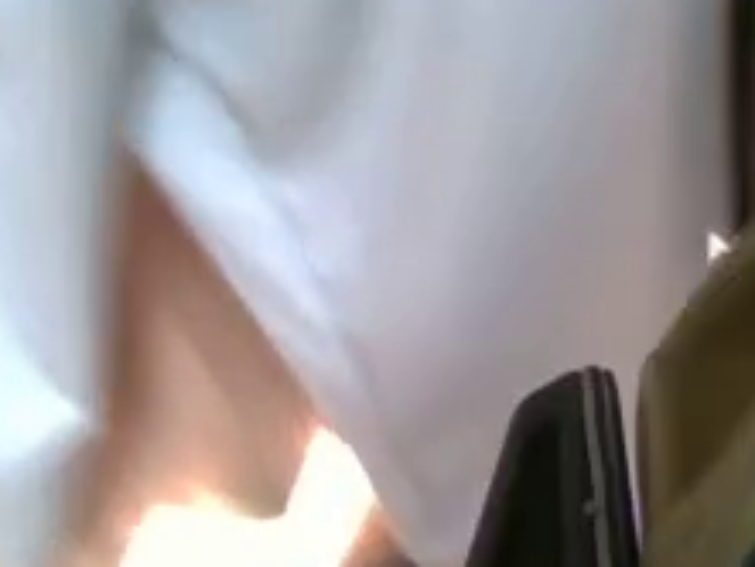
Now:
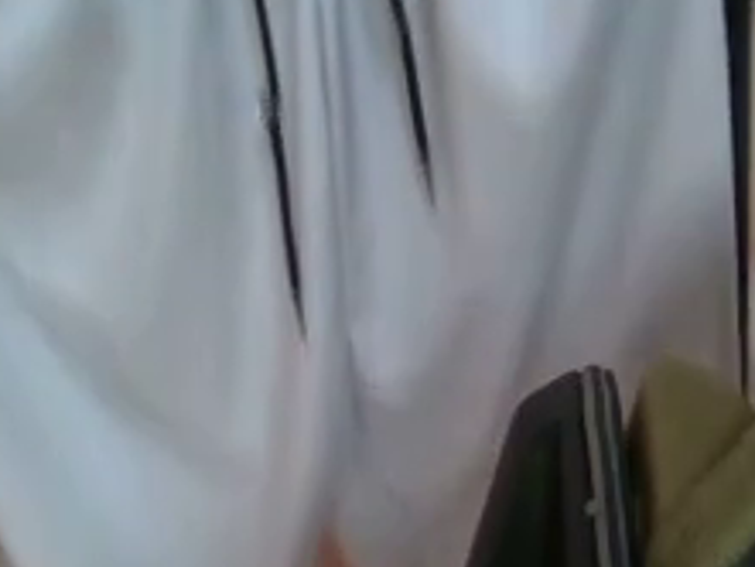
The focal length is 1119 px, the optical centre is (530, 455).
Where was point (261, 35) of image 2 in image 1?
out of view
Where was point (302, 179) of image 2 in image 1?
out of view
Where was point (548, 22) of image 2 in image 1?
out of view
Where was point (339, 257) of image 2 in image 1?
out of view
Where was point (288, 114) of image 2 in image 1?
out of view
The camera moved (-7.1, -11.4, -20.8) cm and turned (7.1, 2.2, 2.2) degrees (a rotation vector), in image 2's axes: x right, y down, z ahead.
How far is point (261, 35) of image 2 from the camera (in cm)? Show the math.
In image 1: out of view, so can't triangulate
Estimated depth: about 44.9 cm
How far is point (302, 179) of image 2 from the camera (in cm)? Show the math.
In image 1: out of view, so can't triangulate
Estimated depth: about 48.8 cm
